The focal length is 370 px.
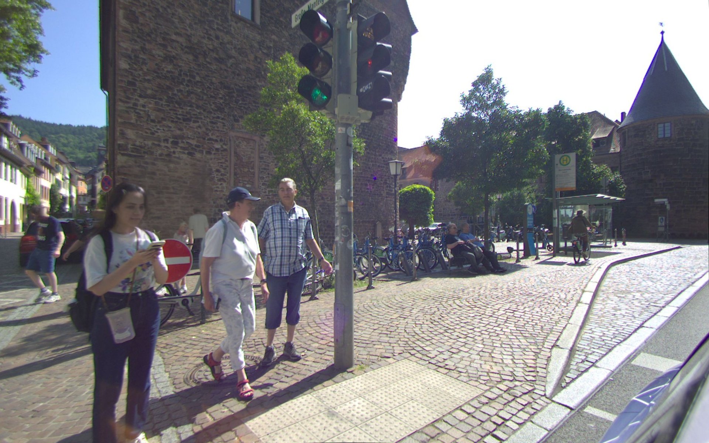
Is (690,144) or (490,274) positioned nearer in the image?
(490,274)

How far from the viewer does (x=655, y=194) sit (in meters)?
36.7

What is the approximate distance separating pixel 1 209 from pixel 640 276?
152 ft

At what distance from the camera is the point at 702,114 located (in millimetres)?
35234

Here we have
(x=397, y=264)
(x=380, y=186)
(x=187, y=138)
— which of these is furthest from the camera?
(x=380, y=186)

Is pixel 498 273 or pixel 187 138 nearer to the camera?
pixel 498 273

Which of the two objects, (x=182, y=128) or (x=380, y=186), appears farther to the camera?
(x=380, y=186)

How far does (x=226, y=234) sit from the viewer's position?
299cm

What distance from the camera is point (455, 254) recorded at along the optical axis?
9.61 metres

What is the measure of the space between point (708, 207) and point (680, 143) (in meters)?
6.42

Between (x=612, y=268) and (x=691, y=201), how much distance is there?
35.0m

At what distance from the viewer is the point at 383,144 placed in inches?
871

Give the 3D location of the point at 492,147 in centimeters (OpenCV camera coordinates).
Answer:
(473, -224, 1216)

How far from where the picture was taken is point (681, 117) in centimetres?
3543

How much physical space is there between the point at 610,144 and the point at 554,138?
40.6ft

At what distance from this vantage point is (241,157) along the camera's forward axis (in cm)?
1518

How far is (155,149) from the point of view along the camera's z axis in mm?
12831

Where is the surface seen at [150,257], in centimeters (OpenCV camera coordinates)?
(-114, 22, 210)

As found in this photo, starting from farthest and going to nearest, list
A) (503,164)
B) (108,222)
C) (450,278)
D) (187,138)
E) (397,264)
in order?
(187,138) > (503,164) > (397,264) > (450,278) > (108,222)

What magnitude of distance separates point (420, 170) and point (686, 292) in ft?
28.6

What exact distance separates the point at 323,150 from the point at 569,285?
5737mm

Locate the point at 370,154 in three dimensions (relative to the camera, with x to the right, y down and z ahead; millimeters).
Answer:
(1203, -3511, 21375)

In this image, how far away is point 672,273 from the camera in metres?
9.94
